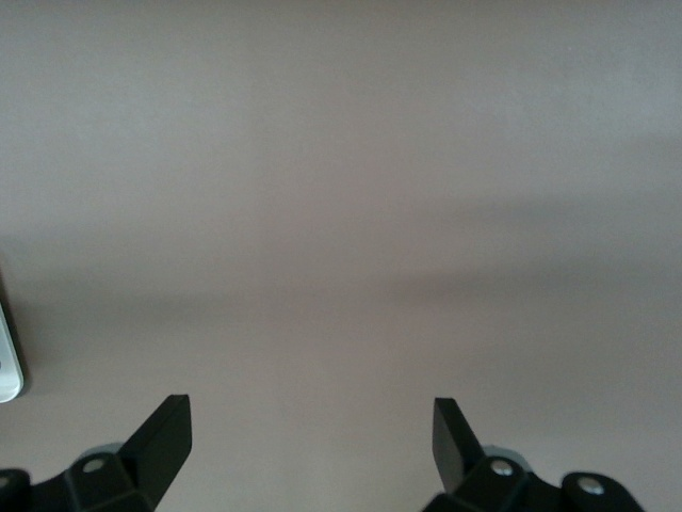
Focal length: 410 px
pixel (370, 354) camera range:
21.4 inches
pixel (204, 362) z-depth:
21.5 inches
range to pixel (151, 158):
18.8 inches
